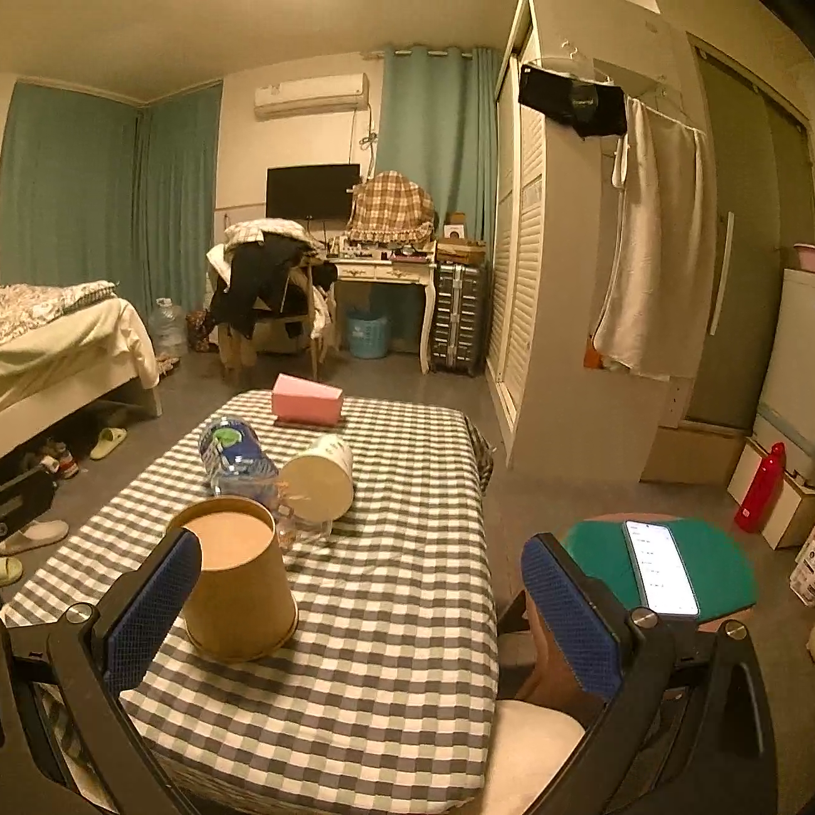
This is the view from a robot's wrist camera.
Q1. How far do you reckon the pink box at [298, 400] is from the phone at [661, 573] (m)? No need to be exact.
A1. 0.52 meters

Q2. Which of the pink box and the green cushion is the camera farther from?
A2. The pink box

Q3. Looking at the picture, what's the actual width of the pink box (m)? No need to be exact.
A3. 0.06 meters

